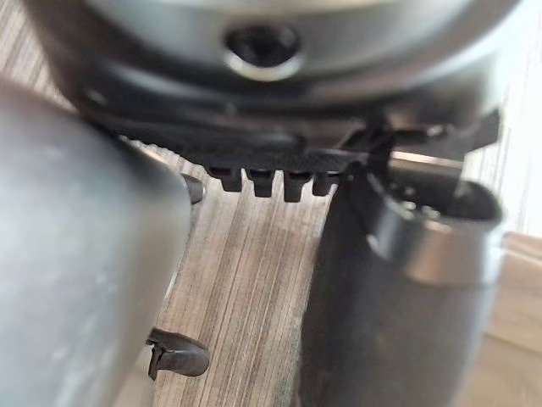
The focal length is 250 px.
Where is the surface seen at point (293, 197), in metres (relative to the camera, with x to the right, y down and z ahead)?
(0.005, -0.009, 0.113)

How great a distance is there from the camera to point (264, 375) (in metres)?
0.606

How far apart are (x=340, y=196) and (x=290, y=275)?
568 mm

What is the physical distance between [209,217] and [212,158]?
51.9 cm

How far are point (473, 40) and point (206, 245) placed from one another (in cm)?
57.2

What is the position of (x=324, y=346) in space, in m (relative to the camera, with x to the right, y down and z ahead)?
(0.010, 0.030, 0.059)

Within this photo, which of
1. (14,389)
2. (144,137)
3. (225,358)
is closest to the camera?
(14,389)

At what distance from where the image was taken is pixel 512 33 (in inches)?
1.64

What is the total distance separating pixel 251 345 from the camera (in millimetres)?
597

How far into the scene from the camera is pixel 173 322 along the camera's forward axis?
22.15 inches

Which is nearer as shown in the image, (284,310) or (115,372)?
(115,372)

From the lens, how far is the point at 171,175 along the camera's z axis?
0.294 feet

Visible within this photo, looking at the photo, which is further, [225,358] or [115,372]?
[225,358]

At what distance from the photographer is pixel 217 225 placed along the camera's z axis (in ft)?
1.875

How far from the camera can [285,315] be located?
612 mm

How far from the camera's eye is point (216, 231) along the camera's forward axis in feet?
1.876

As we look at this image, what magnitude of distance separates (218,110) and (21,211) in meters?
0.038

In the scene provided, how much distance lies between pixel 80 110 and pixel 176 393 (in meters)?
0.688

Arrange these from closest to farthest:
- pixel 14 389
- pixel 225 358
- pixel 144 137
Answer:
pixel 14 389 < pixel 144 137 < pixel 225 358

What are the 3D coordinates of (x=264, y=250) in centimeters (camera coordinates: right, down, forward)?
(-4.2, 7.8, 59.5)

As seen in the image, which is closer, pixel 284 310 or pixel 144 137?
pixel 144 137

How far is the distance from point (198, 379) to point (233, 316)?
0.524 ft

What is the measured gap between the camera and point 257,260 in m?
0.593
